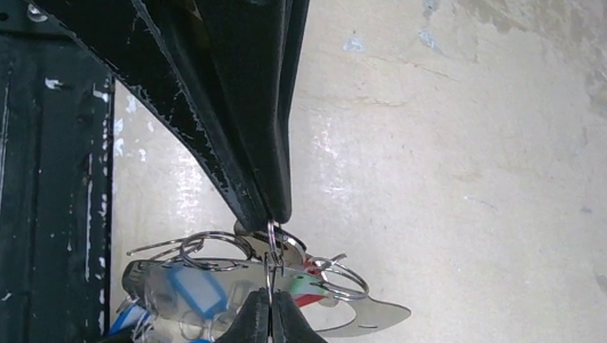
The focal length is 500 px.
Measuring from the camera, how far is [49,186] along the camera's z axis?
293 mm

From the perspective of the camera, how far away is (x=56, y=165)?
30.0 cm

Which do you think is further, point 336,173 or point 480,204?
point 480,204

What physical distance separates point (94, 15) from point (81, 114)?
255mm

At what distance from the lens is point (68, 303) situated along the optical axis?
27.5cm

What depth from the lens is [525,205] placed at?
399mm

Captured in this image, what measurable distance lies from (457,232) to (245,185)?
280 mm

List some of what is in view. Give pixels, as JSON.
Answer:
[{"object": "keyring", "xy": [369, 316]}]

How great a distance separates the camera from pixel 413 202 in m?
0.369

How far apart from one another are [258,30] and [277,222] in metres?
0.065

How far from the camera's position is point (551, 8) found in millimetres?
487

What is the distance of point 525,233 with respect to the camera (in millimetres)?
390

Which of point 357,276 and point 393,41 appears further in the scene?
point 393,41

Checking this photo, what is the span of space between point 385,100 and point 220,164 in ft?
0.953

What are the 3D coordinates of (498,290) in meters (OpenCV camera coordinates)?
(0.142, 0.088, 0.365)

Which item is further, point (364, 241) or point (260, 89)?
point (364, 241)

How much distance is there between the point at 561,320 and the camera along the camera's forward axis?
0.373m

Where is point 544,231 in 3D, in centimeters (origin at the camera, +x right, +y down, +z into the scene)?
(18.9, 4.7, 39.6)
